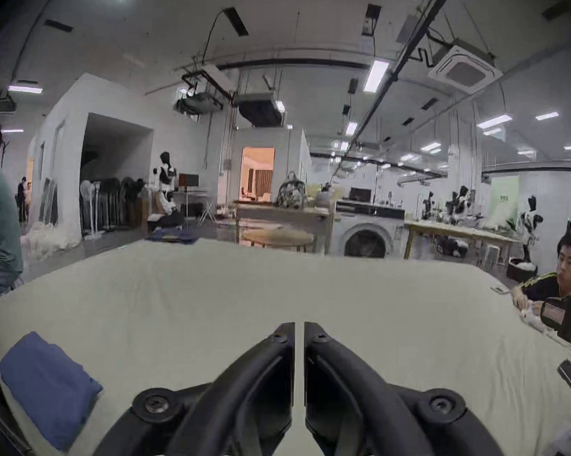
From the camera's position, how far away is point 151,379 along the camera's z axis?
0.686 feet

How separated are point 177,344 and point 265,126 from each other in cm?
684.6

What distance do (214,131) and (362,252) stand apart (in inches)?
235.78

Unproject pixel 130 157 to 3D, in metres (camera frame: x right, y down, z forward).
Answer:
(-4.025, -1.860, 3.930)

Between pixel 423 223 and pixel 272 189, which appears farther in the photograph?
pixel 272 189

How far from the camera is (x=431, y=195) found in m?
5.38

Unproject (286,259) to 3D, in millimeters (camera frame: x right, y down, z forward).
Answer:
(6, 143, 897)

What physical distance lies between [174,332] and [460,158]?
7.54m

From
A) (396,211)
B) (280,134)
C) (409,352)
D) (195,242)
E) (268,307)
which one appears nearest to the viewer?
(409,352)

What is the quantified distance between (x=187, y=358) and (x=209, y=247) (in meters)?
0.71

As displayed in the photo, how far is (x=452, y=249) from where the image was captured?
3191 mm

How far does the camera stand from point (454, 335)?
1.100 feet

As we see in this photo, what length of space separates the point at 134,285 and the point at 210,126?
21.365ft

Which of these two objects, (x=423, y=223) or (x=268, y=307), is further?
(x=423, y=223)

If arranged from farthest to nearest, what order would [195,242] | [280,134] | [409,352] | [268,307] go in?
[280,134] > [195,242] > [268,307] > [409,352]

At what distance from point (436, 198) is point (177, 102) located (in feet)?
29.43

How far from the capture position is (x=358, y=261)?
0.94 m

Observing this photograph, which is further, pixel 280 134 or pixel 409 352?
pixel 280 134

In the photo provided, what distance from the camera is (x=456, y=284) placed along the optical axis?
0.63m

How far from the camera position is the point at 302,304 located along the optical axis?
20.51 inches

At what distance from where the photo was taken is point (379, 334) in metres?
0.39

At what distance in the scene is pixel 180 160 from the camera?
499.6 cm

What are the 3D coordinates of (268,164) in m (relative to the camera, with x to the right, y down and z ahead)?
(-0.592, -2.129, 6.413)
